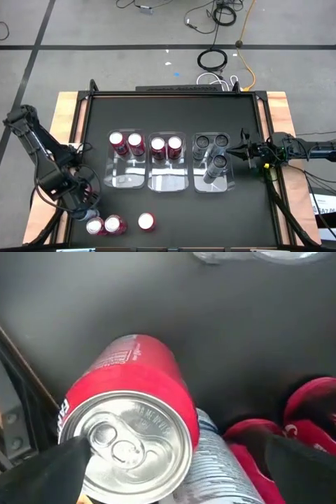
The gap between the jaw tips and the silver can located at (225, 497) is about 0.035 meters.
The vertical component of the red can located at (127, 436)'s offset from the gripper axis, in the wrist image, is 0.008 meters up.
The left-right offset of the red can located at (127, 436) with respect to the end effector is 0.019 meters left.
